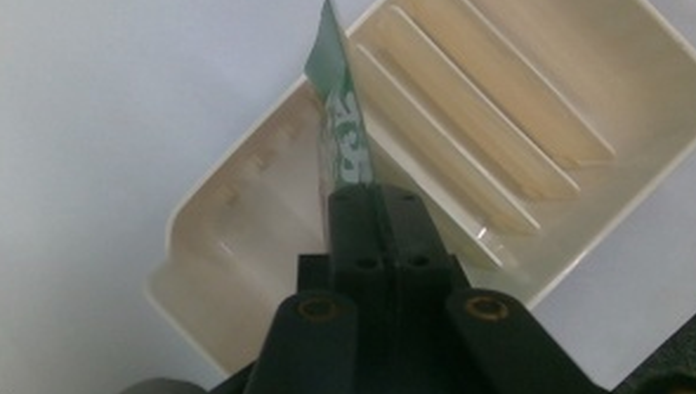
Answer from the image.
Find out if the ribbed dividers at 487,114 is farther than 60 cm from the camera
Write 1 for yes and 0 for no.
0
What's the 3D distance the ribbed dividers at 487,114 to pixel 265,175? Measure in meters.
0.127 m
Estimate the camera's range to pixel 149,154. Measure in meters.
0.301 m
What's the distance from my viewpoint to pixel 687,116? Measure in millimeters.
222 mm
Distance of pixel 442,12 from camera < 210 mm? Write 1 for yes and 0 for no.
0
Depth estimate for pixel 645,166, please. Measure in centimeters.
22.7 cm
